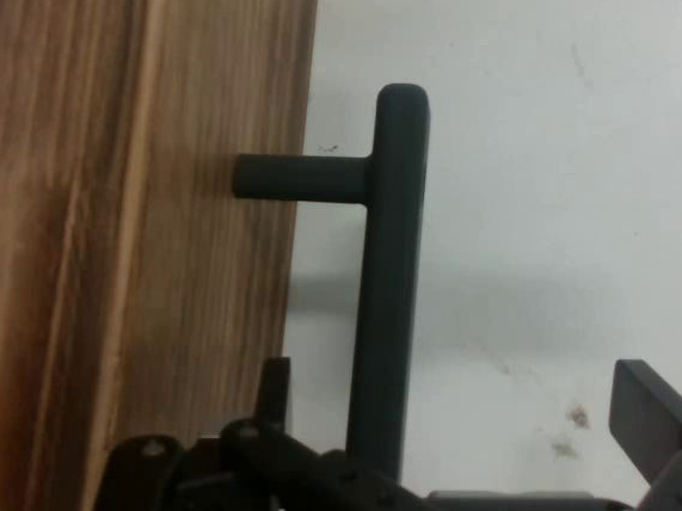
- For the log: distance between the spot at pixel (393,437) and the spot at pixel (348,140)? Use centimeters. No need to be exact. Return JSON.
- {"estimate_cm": 13}
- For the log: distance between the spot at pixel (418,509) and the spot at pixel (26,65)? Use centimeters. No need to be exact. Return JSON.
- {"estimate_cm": 12}
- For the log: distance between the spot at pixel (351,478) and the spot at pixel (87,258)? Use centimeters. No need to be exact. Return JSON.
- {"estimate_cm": 8}
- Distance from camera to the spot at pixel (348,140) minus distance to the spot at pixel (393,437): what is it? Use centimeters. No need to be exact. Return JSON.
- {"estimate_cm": 9}
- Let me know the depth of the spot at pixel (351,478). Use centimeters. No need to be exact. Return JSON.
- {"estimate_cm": 11}
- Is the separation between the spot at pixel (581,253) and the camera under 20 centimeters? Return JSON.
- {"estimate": false}
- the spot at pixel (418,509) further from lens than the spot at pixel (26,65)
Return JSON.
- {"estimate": false}
